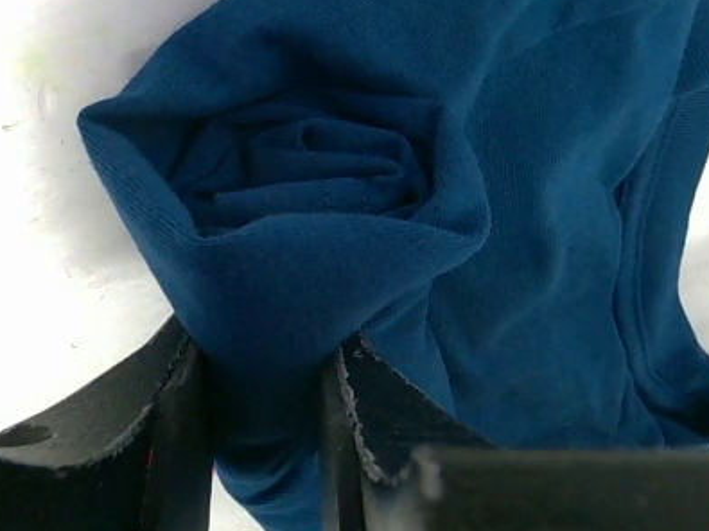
> Depth estimate for the point at column 280, row 325, please. Measure in cm. Number only.
12.1
> Quick one: depth of the point at column 359, row 115? Measure in cm. Number only.
13.7
> How do the point at column 559, row 226 and the point at column 139, row 54 compare, which is closer to the camera?
point at column 139, row 54
> Compared with the point at column 424, row 210, is the point at column 708, row 361 closer to the camera? Yes or no?
no
> What distance separates the point at column 0, row 122 from the camera? Measure in cm. Number only.
12.6
